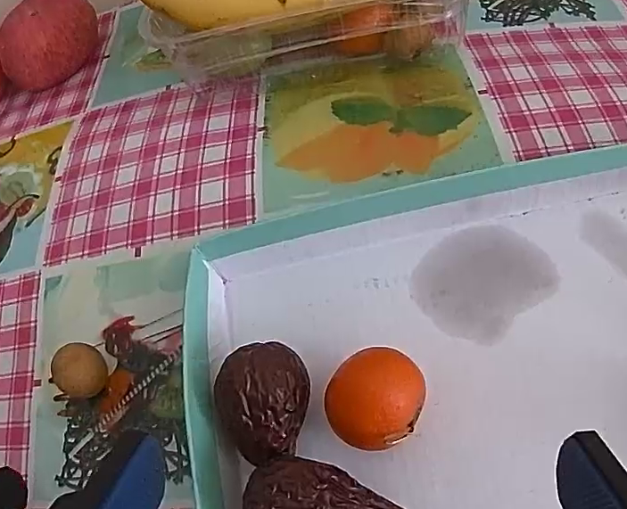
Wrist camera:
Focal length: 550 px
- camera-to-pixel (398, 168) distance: 24.9cm
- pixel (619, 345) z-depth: 18.7cm
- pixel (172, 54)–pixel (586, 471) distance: 26.0cm
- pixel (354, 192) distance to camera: 24.6cm
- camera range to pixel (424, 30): 27.5cm
